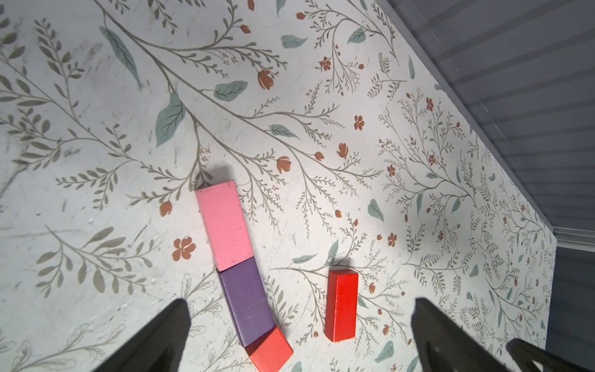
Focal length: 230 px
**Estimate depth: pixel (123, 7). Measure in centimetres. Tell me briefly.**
Roughly 15.7cm.

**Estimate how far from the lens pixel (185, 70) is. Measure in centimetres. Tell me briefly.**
17.7cm from the camera.

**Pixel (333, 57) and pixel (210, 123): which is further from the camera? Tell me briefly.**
That would be pixel (333, 57).

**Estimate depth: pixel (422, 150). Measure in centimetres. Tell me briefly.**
Its depth is about 32.7cm.

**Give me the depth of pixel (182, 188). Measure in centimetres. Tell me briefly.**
Maybe 17.6cm.

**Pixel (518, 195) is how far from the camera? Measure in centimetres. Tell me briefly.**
I'd say 48.7cm.

